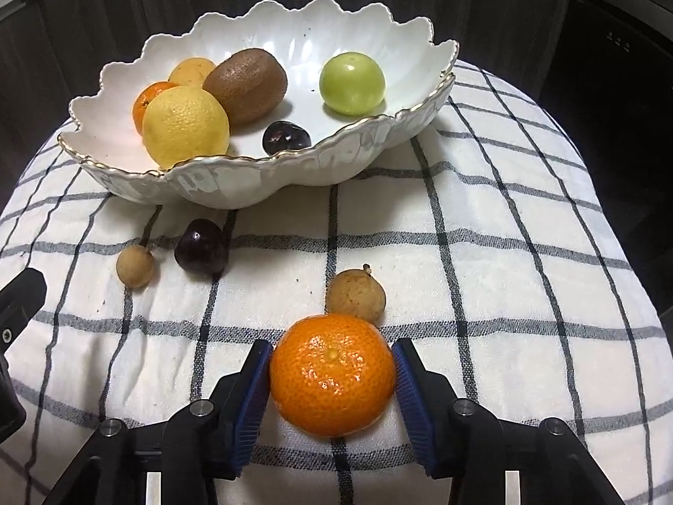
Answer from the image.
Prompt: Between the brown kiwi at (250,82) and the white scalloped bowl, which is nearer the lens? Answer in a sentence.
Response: Between the brown kiwi at (250,82) and the white scalloped bowl, the nearer to the camera turns out to be the brown kiwi.

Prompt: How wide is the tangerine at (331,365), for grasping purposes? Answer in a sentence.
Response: The tangerine at (331,365) is approximately 43 mm in width.

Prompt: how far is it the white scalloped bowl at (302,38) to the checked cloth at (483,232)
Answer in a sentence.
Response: The straight-line distance between the white scalloped bowl at (302,38) and the checked cloth at (483,232) is 267 mm.

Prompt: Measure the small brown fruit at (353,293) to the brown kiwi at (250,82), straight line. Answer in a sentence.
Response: The small brown fruit at (353,293) and the brown kiwi at (250,82) are 158 mm apart.

